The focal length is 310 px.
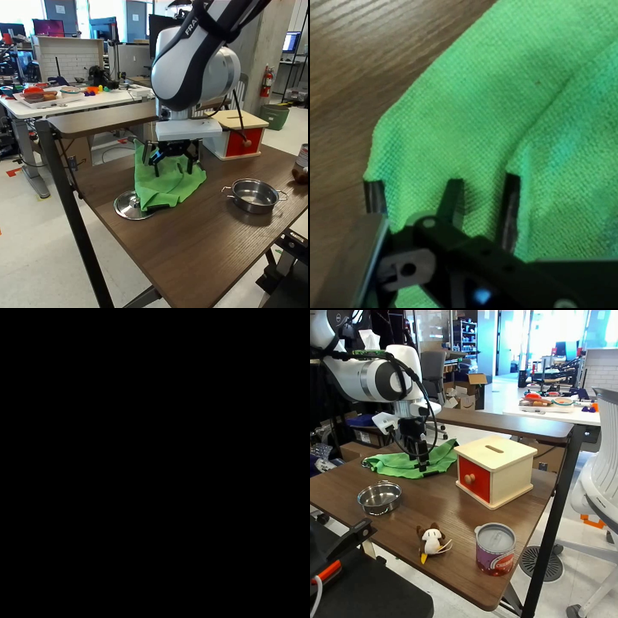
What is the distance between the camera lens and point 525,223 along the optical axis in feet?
0.515

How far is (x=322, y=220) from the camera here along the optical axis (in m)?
0.188

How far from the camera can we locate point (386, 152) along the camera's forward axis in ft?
0.529

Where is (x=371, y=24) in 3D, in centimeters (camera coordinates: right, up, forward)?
(-4.1, 5.8, 14.6)

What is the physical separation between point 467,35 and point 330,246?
0.144 m

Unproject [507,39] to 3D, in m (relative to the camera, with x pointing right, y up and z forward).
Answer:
(0.019, 0.051, 0.138)

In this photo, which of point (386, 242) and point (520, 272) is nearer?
point (520, 272)

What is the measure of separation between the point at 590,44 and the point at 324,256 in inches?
7.40

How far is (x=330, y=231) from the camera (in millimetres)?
191

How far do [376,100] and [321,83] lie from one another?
0.027 m

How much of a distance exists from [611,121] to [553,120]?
26mm

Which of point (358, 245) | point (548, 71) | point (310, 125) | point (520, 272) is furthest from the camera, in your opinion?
point (310, 125)

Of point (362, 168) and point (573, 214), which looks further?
point (362, 168)

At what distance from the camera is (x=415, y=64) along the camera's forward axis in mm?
150

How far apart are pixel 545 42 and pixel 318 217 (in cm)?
15.4

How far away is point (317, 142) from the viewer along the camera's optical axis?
0.171m

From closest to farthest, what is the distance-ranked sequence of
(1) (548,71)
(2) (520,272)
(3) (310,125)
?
(2) (520,272) < (1) (548,71) < (3) (310,125)

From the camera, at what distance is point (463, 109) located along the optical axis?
0.151 meters

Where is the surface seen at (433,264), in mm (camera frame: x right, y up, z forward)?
(-10, -38, 110)

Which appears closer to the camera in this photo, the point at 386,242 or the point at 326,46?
the point at 386,242

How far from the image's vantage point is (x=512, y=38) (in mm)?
137

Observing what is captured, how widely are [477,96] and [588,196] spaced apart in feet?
0.237

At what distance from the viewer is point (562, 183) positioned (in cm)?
14.9
